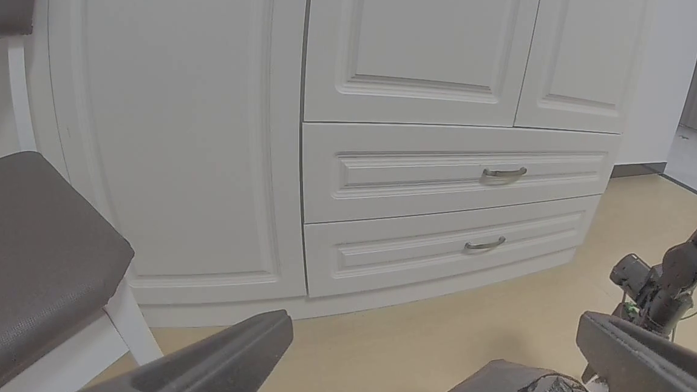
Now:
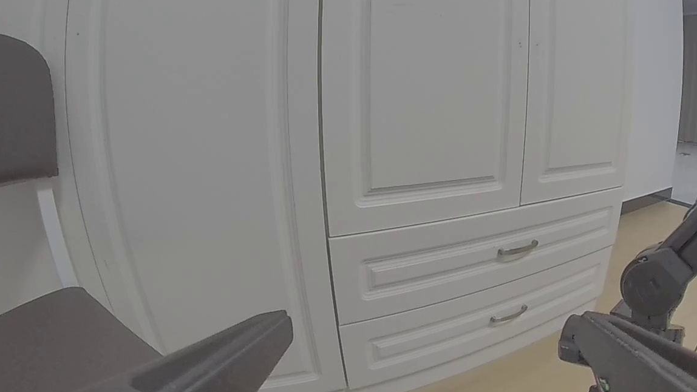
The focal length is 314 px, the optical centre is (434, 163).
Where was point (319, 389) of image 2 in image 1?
[277, 293]
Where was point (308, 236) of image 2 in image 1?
[281, 118]
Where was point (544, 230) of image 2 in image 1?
[535, 159]
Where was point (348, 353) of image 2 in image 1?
[311, 257]
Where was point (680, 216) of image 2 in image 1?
[674, 196]
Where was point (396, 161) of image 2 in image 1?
[386, 49]
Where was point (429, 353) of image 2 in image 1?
[397, 270]
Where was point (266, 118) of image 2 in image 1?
out of view
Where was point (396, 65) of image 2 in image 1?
out of view
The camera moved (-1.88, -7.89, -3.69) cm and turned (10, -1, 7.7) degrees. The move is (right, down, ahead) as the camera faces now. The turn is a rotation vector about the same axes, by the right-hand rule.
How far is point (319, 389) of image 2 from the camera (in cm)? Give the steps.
In image 1: (277, 293)
Lens distortion: too large to triangulate
Depth ≈ 54.0 cm
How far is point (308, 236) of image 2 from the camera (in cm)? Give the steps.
In image 1: (281, 118)
Lens distortion: too large to triangulate
Depth ≈ 48.4 cm
